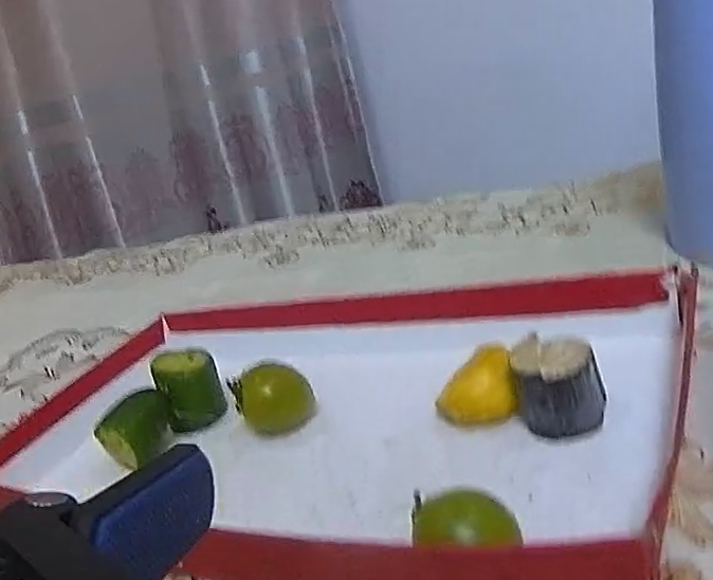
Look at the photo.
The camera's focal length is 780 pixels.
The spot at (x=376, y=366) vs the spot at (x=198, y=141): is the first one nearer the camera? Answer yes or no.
yes
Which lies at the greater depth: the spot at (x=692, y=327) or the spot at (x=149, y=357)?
spot at (x=149, y=357)
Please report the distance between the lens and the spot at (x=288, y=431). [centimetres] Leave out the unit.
37.6
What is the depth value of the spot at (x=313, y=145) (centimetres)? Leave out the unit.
151.7
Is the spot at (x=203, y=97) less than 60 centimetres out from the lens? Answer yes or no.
no
